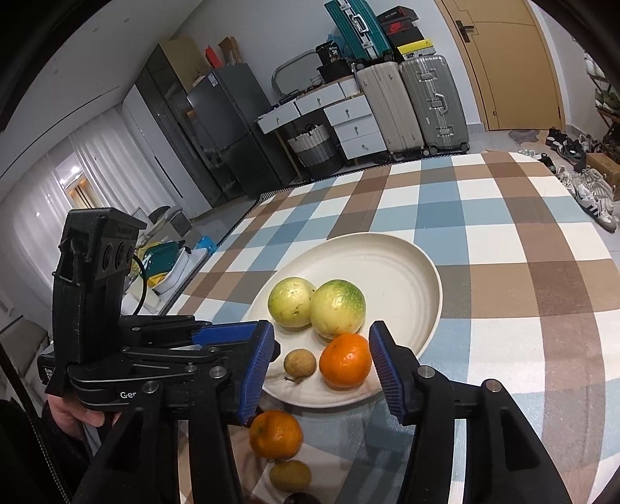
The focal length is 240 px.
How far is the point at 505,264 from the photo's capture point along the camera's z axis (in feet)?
0.60

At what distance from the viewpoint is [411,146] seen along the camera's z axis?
4.860 ft

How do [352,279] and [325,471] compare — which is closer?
[325,471]

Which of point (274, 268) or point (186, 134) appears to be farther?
point (186, 134)

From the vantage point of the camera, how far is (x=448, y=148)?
1342mm

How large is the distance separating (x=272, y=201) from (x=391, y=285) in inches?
18.24

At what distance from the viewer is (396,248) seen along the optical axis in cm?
23.9

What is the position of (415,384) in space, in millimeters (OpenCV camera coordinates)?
(32, 40, 71)

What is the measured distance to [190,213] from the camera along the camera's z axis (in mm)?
3204

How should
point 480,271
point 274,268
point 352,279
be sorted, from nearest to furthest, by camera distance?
point 480,271 < point 352,279 < point 274,268

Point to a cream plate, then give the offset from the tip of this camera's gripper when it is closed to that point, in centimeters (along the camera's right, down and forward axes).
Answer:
(395, 267), offset (7.5, -3.8, 10.8)

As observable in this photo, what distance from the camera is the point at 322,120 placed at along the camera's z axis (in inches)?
72.05

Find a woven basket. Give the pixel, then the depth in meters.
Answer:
(316,149), 1.779 meters

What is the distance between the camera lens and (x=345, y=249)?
0.925ft

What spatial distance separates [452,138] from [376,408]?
1.73 m

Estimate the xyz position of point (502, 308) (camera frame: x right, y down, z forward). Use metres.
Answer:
(0.152, 0.033, 0.157)

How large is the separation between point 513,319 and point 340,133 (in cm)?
183.6

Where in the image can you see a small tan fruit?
(299, 361)

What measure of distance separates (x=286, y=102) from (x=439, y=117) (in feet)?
3.88

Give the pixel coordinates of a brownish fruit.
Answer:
[291,475]

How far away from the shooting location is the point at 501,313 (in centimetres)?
15.4
